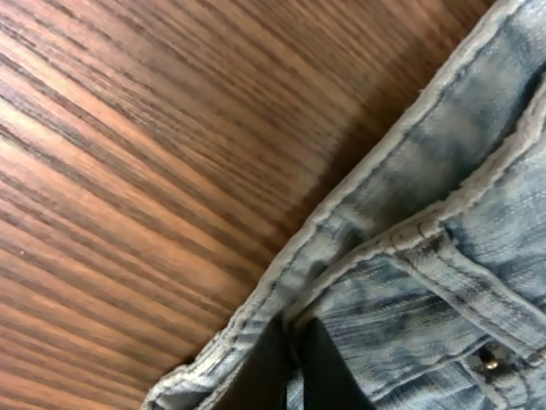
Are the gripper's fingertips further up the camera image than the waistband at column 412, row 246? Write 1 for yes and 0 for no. 0
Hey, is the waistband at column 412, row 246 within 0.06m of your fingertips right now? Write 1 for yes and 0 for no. 1
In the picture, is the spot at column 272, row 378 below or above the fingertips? below
